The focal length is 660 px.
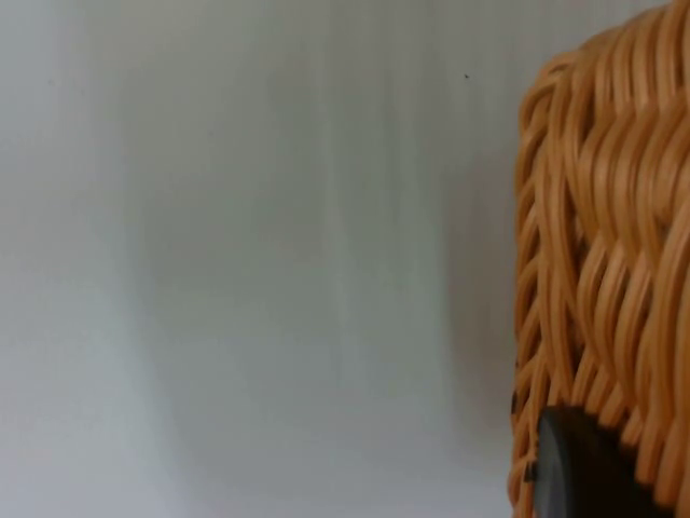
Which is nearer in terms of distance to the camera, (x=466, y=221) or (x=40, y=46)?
(x=40, y=46)

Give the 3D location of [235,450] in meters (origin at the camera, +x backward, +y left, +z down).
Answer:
(-0.190, 0.033, 0.051)

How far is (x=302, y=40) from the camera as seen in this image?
174 mm

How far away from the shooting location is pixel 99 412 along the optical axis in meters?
0.17

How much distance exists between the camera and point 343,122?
18.4 centimetres

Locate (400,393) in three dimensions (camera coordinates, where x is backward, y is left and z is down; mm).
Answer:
(-215, -17, 40)

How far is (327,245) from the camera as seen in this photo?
0.624 feet

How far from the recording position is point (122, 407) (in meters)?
0.17

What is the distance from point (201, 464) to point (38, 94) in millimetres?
104

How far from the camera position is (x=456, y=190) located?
0.21 m

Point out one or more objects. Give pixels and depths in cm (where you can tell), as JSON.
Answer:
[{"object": "basket", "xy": [603, 248]}, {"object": "white desk", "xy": [237, 271], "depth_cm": 17.9}]

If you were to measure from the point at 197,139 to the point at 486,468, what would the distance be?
0.16 metres

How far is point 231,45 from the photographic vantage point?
0.17 metres

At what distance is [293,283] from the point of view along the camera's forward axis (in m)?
0.19

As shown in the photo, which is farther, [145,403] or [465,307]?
[465,307]

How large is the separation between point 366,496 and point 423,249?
8.3 cm

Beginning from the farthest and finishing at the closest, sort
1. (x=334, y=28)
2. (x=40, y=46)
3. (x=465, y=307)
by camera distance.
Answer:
1. (x=465, y=307)
2. (x=334, y=28)
3. (x=40, y=46)

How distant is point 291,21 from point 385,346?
99 millimetres
